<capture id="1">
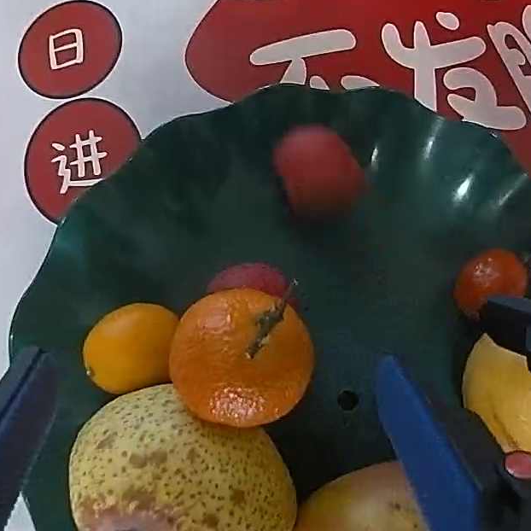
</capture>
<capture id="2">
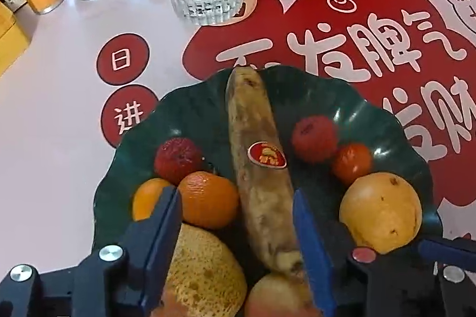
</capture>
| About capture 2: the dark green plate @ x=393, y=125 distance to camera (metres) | 0.21 |
